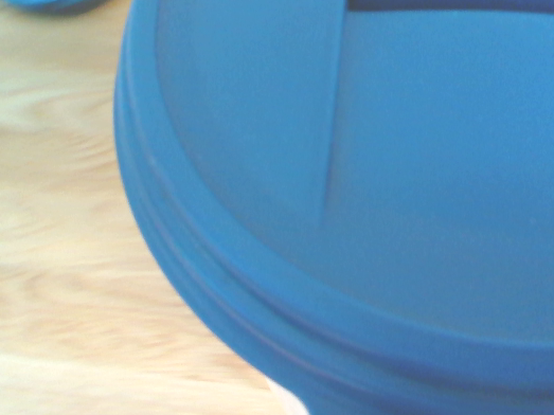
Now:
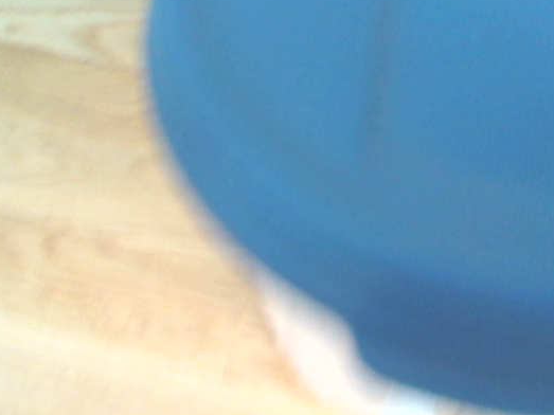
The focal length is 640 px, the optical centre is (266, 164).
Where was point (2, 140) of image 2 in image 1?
out of view
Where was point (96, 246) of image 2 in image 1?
[70, 278]
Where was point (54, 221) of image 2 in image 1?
[32, 264]
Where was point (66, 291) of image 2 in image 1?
[50, 319]
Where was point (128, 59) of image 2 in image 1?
[75, 122]
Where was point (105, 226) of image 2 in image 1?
[75, 261]
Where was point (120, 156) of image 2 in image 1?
[79, 202]
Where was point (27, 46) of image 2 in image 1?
out of view
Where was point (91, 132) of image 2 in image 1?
[52, 187]
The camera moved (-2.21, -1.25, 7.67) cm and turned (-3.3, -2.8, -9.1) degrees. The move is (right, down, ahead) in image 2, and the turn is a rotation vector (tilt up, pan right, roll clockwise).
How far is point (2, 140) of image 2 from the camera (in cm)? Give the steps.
In image 1: out of view, so can't triangulate
Depth ≈ 35.5 cm
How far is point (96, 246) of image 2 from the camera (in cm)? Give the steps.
In image 1: (70, 278)
Lens distortion: small
Without the rotation = (70, 278) rotated by (3.3, 2.8, 9.1) degrees = (93, 210)
Parallax in y = 210 − 246 = -36 px
Pixels from centre = 210 − 164 = 46 px
Depth = (focal length × move down − pixels from centre × move ahead) ÷ parallax = (640 × (-1.25) − 46 × 7.67) ÷ (-36) = (-800 − 352.82) ÷ (-36) = -1152.82 ÷ (-36) = 32.0 cm
